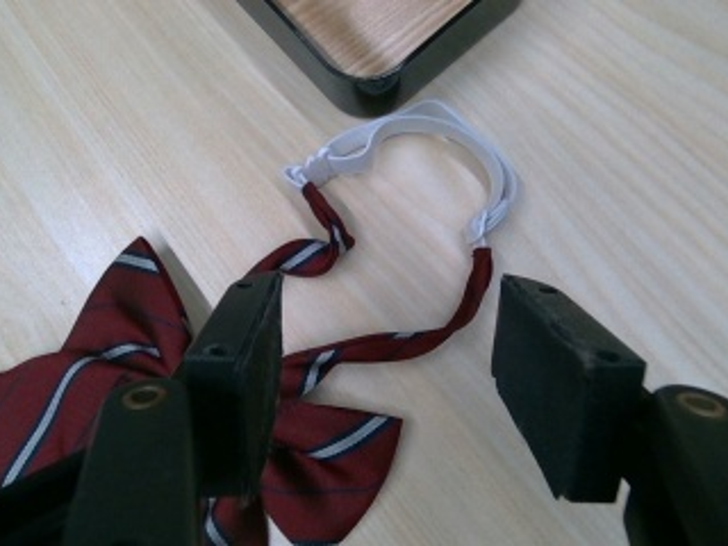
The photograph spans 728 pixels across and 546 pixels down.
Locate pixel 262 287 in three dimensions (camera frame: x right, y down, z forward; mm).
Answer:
(-20, 3, 95)

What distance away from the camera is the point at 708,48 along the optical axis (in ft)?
0.649

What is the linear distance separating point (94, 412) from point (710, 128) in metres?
0.251

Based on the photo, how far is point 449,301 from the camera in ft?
0.612

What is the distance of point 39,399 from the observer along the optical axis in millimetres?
174

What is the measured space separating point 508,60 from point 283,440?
17.0cm

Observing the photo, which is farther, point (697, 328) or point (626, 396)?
point (697, 328)

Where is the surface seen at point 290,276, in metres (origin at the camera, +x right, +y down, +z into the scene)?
(-0.029, 0.001, 0.190)

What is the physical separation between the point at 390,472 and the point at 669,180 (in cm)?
15.0

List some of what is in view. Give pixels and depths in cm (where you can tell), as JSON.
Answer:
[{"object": "white elastic strap", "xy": [428, 126], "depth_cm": 19.2}, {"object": "red striped bow tie", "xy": [121, 342]}, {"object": "wood-inlaid base tray", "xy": [394, 35], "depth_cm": 19.5}]

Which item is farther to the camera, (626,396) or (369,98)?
(369,98)

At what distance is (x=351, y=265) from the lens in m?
0.190

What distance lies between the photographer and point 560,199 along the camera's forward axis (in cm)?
19.2

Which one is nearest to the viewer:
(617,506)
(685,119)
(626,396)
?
(626,396)

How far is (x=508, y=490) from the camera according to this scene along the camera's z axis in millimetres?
175

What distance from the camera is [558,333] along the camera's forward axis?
0.081 m

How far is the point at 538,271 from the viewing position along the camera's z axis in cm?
18.7

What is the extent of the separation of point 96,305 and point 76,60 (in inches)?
4.37
